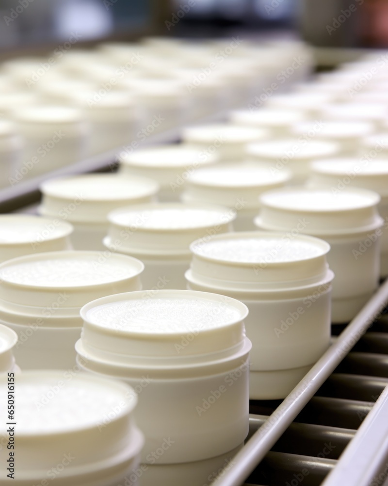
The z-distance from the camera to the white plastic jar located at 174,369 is 52 centimeters.
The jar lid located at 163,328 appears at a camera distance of 54 centimeters.
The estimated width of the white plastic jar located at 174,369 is 9 centimeters.
